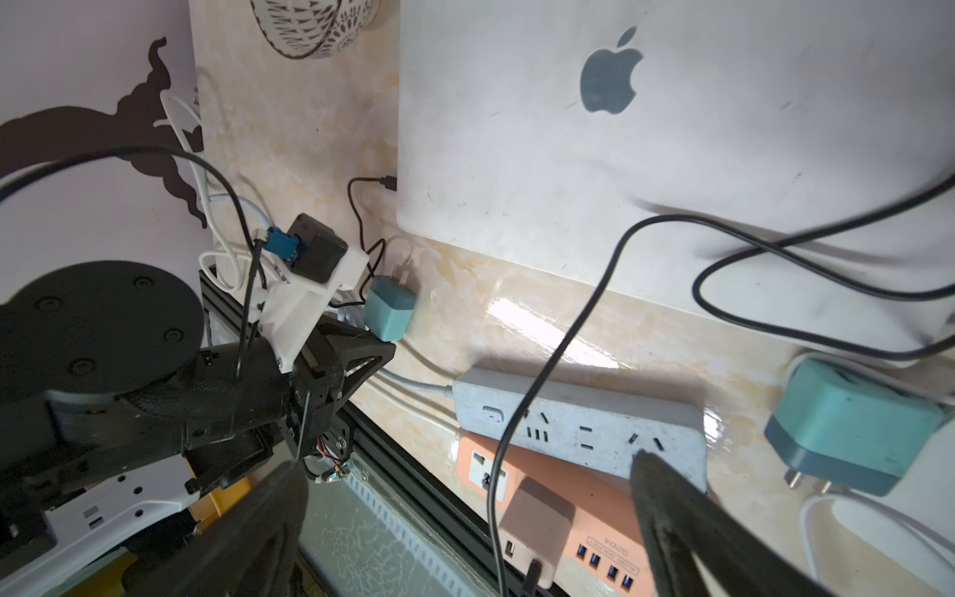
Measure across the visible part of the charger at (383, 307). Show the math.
Physical size ≈ 4.4 cm
Opposite edges: (365, 300), (411, 318)
Apparent size = √((411 − 365)² + (318 − 300)²) = 49 px
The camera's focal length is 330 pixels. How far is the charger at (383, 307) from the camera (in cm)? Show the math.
Depth = focal length × physical size ÷ apparent size = 330 × 4.4 ÷ 49 = 29.6 cm
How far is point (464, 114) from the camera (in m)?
0.230
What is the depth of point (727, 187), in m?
0.164
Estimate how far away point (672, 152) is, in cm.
17.2
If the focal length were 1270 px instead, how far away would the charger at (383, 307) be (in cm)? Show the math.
Depth = focal length × physical size ÷ apparent size = 1270 × 4.4 ÷ 49 = 114.0 cm
